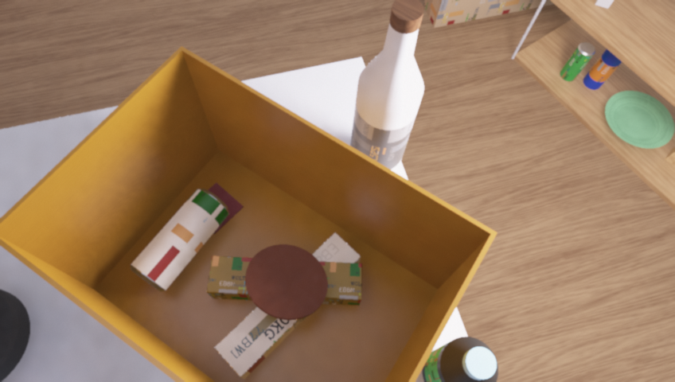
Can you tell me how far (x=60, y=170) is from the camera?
0.46m

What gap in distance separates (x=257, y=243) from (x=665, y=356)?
1178 millimetres

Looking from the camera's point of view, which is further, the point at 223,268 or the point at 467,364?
the point at 223,268

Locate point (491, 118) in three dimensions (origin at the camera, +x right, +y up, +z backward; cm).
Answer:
(49.0, 22.9, -154.1)

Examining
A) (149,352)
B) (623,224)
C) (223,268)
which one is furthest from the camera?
(623,224)

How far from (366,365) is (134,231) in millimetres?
345

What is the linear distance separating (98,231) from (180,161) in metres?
0.14

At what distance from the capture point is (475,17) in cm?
170.3

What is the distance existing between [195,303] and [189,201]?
0.431 feet

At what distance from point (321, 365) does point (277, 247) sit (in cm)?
15.5

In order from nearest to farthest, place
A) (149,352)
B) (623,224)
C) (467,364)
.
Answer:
(149,352) < (467,364) < (623,224)

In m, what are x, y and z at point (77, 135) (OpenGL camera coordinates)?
(-0.388, 0.083, -0.724)

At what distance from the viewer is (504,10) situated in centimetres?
171.1

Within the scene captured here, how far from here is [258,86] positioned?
0.77 meters

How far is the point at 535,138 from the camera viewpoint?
151.6 cm

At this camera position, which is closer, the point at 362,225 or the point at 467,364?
the point at 467,364

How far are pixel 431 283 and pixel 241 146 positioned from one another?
0.31 m

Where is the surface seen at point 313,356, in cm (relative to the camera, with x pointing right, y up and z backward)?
(-3.0, -20.6, -60.1)

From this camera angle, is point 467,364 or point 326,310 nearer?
point 467,364

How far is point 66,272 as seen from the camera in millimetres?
555

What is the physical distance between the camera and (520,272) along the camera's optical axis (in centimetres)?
133.1

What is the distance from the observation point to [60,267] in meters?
0.54

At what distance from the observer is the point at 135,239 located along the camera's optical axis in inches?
25.53
